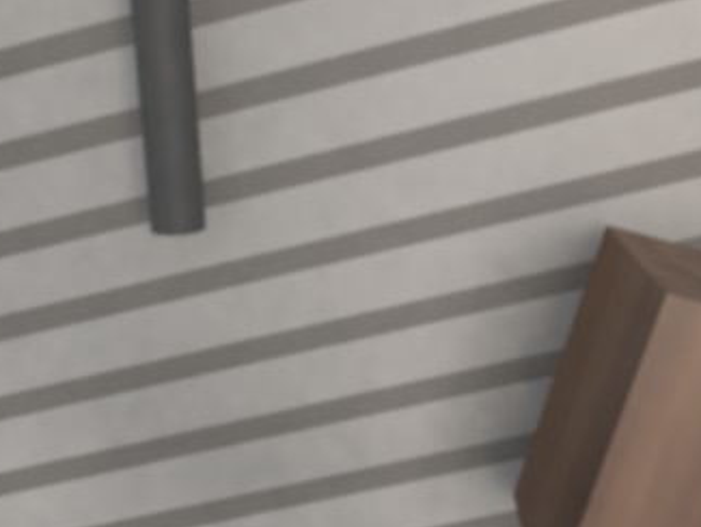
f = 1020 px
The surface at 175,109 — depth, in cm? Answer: around 11.7 centimeters
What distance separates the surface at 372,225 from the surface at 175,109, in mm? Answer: around 28 millimeters
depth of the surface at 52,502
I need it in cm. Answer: around 13.8 centimeters
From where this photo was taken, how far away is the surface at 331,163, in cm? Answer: around 12.4 centimeters
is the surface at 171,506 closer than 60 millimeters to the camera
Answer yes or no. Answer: no
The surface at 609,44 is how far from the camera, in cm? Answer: around 11.9 centimeters
